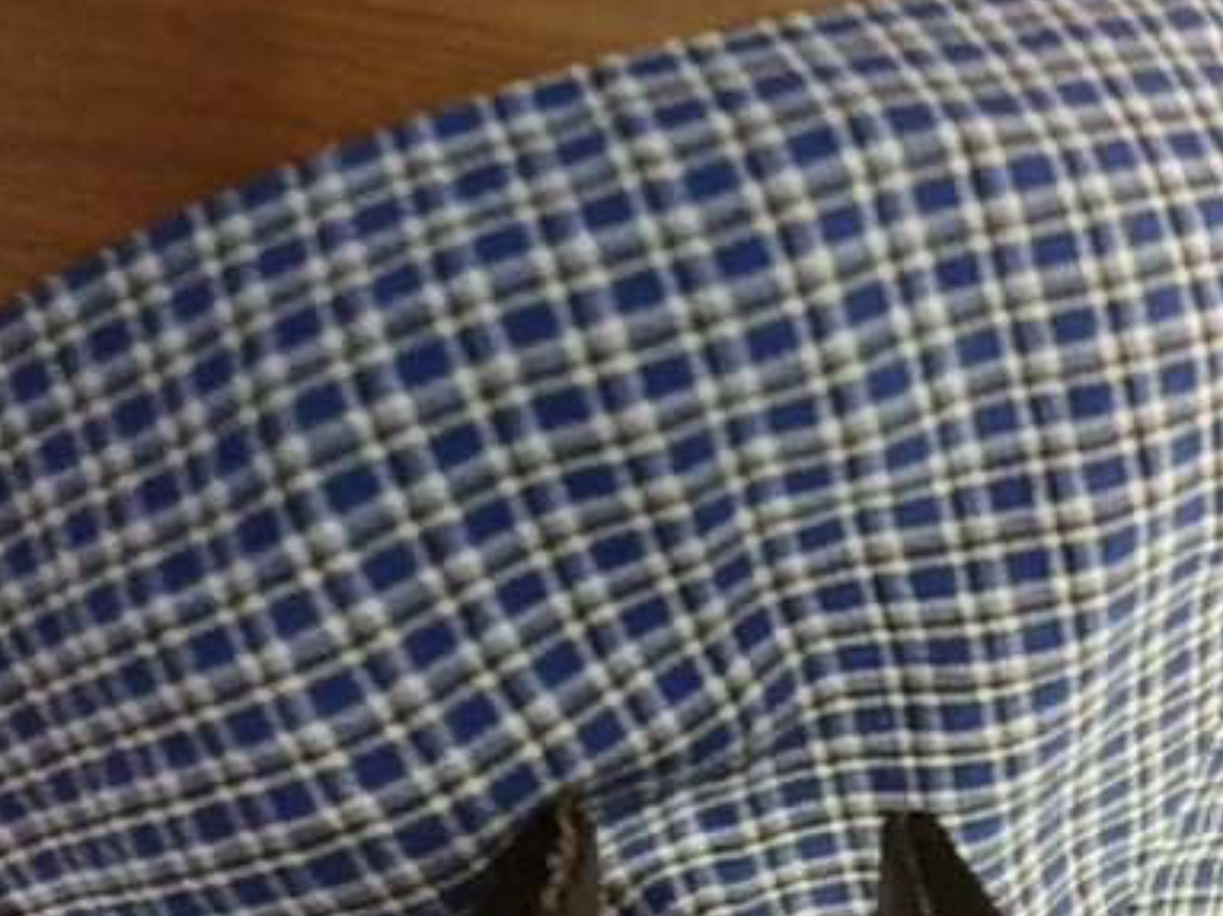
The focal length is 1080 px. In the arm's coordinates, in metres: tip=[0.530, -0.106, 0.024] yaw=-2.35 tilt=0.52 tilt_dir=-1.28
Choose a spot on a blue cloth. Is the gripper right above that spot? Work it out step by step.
Blue cloth: pixel (796, 368)
Going straight down, the gripper lands at: (732, 853)
Error right in the picture ~ 0.005 m
Error up in the picture ~ 0.047 m
Picture right, in the arm's axes = (cos(yaw), sin(yaw)) = (cos(-2.35), sin(-2.35)) = (-0.703, -0.711)
Picture up, in the arm's axes = (-sin(yaw), cos(yaw)) = (0.711, -0.703)
Move = error right * picture right + error up * picture up = 0.005 * (-0.703, -0.711) + 0.047 * (0.711, -0.703) = (0.030, -0.037) m
Target = tip + move = (0.530, -0.106) + (0.030, -0.037) = (0.560, -0.143) m
Length of the move = sqrt(0.030**2 + (-0.037)**2) = 0.048 m
Lined up (within 0.02 m)? 0.048 >= 0.02, so no
